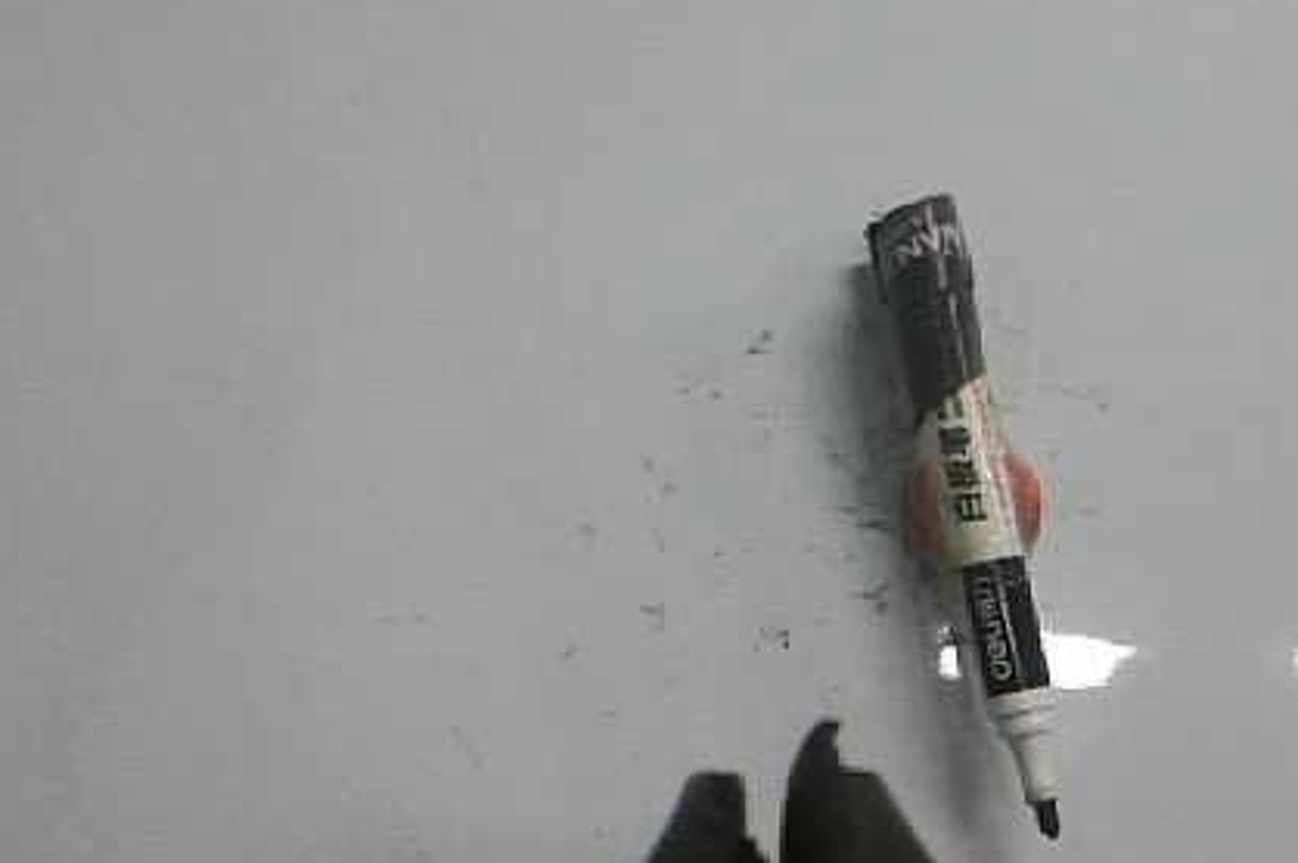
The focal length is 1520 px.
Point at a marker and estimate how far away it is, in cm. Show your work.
Pixel: (979, 495)
Endpoints: (927, 201), (1022, 789)
Size in the image = √((1022 - 927)² + (789 - 201)²) = 596 px
Physical size ≈ 12.9 cm
Depth = focal length × physical size / size in the image = 1520 × 12.9 / 596 = 32.9 cm
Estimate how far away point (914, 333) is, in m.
0.33
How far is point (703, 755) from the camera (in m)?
0.34
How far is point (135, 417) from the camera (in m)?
0.36
